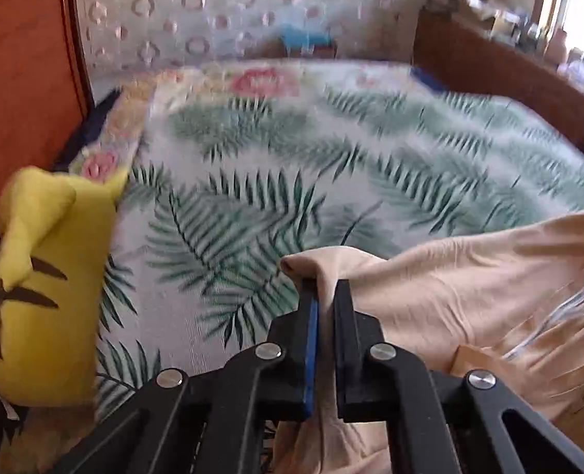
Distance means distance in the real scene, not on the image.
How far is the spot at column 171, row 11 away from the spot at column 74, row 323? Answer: approximately 74 inches
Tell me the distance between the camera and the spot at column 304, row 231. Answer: approximately 10 inches
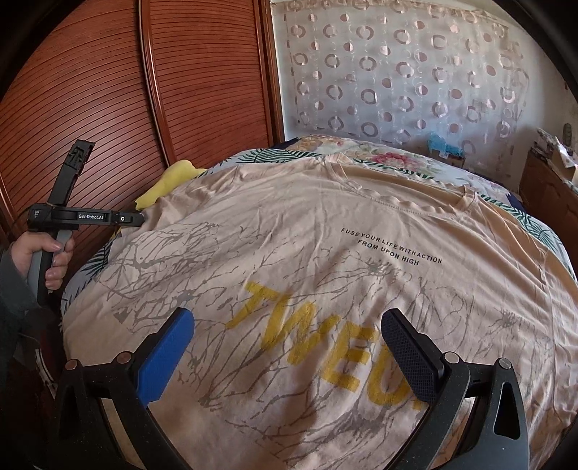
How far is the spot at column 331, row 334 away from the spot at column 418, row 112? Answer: approximately 77 inches
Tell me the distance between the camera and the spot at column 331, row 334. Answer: approximately 6 inches
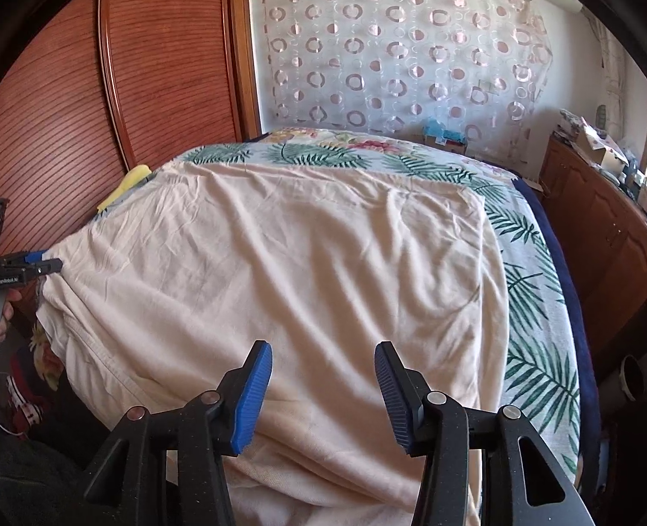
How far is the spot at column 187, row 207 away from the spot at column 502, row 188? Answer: approximately 19 inches
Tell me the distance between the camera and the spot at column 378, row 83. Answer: approximately 63 inches
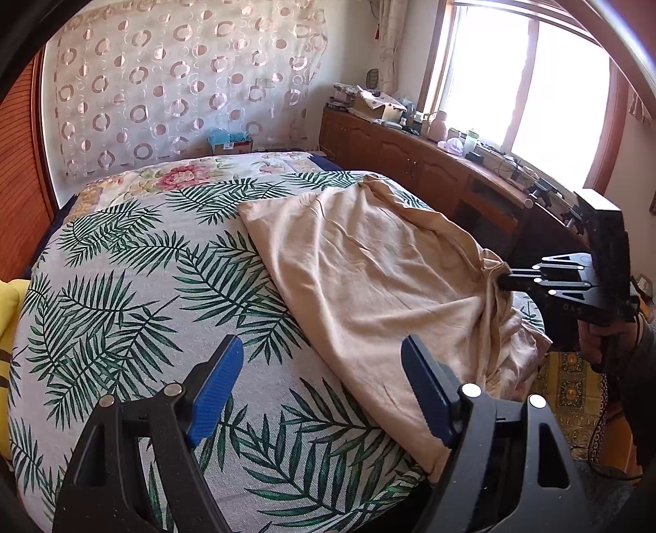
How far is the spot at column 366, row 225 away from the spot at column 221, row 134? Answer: approximately 71 inches
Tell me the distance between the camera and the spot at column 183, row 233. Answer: approximately 10 inches
